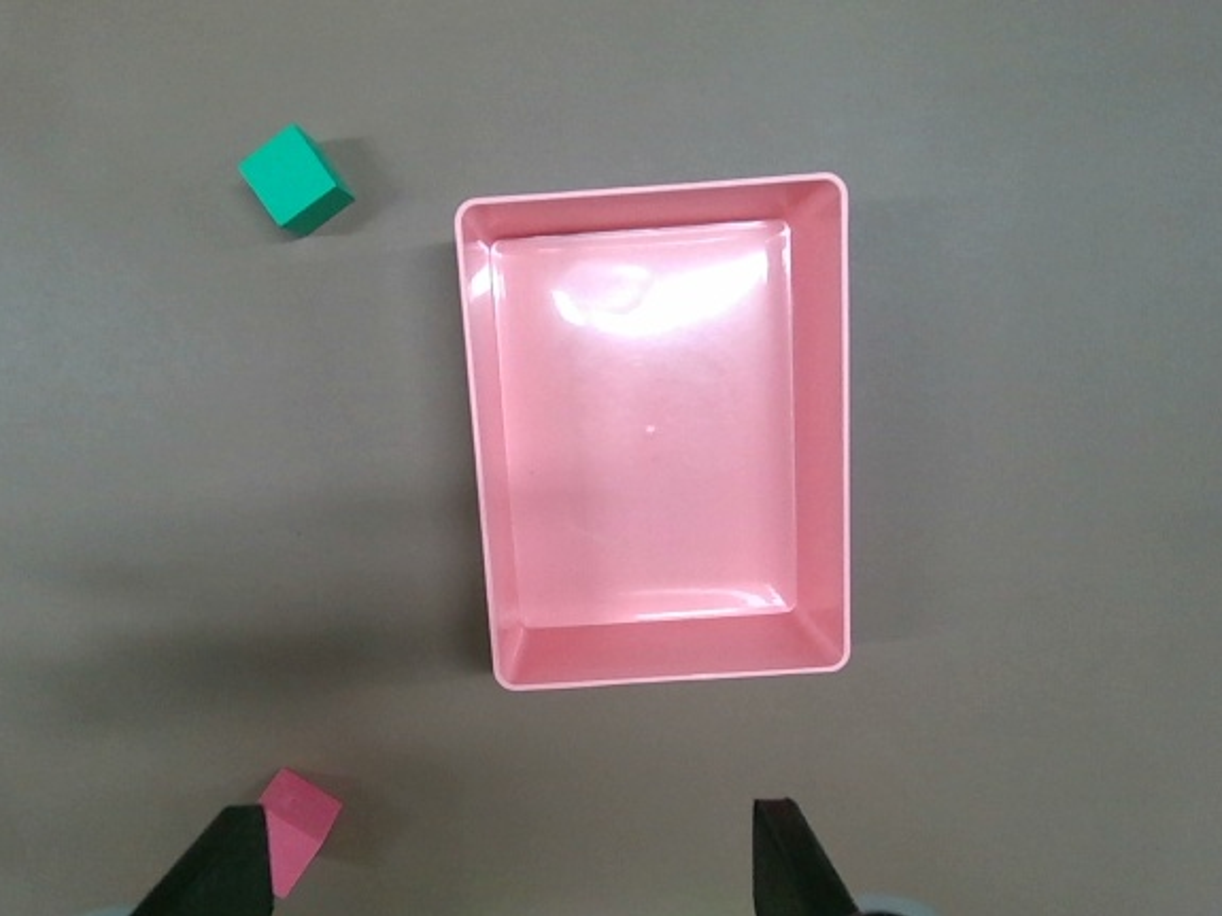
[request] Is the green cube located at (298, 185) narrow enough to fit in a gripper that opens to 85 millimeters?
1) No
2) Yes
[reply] 2
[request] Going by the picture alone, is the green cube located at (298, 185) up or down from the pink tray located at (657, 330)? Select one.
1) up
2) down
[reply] 1
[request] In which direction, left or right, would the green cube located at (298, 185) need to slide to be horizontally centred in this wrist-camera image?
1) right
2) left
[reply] 1
